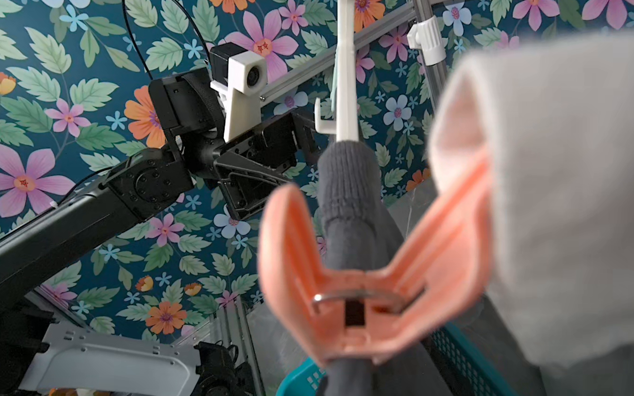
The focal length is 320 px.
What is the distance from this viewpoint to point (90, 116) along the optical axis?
0.649m

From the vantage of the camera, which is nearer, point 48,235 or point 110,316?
point 48,235

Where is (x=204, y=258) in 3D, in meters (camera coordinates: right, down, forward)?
(-0.275, 0.142, 0.809)

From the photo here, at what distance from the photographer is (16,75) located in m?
0.600

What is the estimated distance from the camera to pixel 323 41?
2.388 feet

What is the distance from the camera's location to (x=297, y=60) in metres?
0.723

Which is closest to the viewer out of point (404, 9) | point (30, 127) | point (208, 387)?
point (208, 387)

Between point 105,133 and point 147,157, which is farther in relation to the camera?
point 105,133

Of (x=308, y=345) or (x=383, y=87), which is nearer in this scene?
(x=308, y=345)

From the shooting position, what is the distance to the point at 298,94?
750 mm

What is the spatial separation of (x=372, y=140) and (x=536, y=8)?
42.2 cm

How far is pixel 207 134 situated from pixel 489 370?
40.3 cm

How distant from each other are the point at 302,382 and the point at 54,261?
13.37 inches

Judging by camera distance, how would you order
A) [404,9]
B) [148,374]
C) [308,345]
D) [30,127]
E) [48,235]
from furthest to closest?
[404,9], [30,127], [148,374], [48,235], [308,345]

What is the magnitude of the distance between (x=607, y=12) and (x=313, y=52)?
0.517 m

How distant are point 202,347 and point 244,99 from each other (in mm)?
392

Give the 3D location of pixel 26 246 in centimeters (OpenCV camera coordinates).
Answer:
(-28.6, 4.6, 33.6)

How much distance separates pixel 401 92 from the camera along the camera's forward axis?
83.5cm

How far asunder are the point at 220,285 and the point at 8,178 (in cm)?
45.6

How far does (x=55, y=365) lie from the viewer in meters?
0.375

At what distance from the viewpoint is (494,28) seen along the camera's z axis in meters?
0.621

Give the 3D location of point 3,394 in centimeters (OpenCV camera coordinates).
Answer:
(-31.3, 18.5, 33.6)

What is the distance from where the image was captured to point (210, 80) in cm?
36.1
